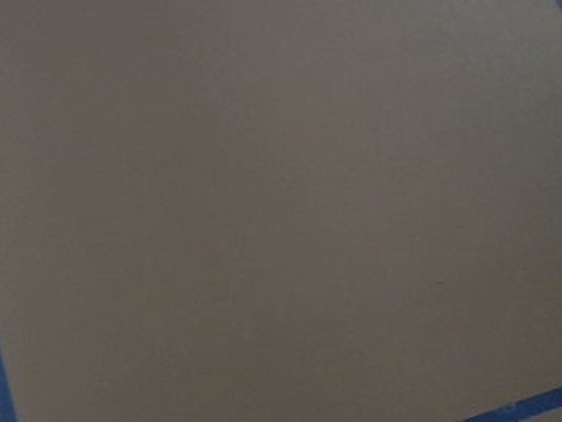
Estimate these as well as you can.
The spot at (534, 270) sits 41.8 centimeters from the camera.
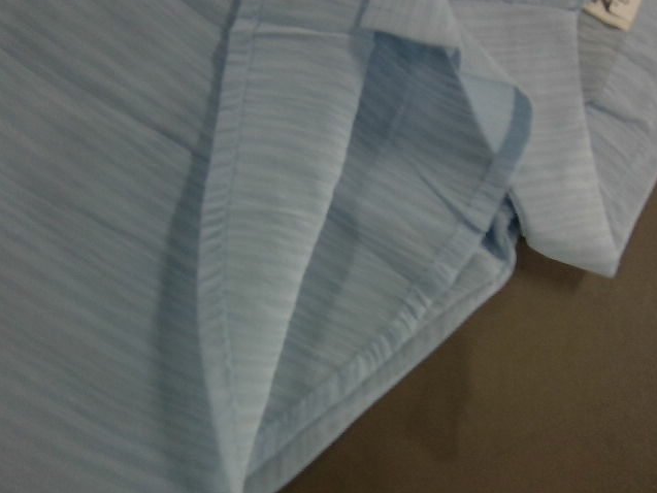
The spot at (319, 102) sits 16.3 centimeters from the camera.
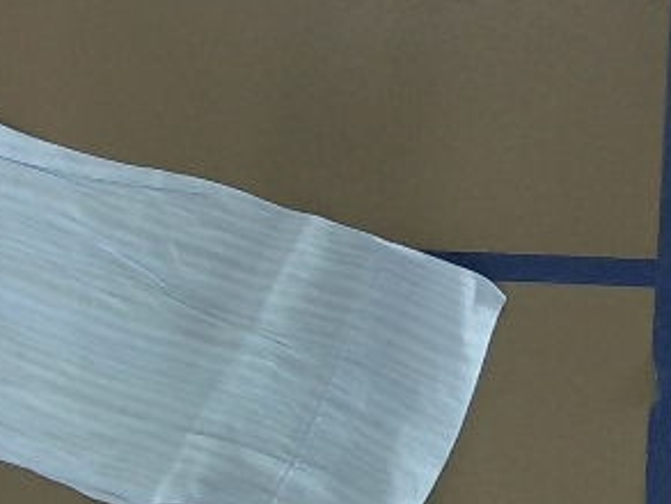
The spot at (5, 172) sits 40.2 centimeters from the camera.
